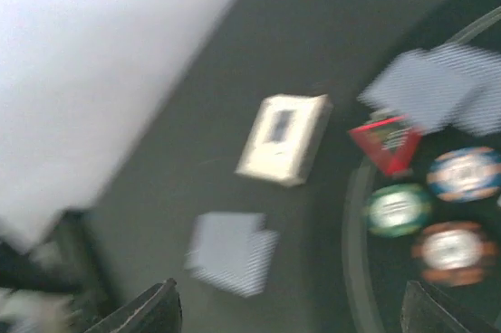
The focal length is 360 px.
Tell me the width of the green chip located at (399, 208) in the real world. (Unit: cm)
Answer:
It's about 4.8 centimeters across.
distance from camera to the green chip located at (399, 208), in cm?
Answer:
27.1 centimeters or so.
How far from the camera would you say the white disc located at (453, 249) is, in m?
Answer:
It's about 0.240 meters away.
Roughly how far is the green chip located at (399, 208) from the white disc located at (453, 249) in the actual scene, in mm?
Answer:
48 millimeters or so.
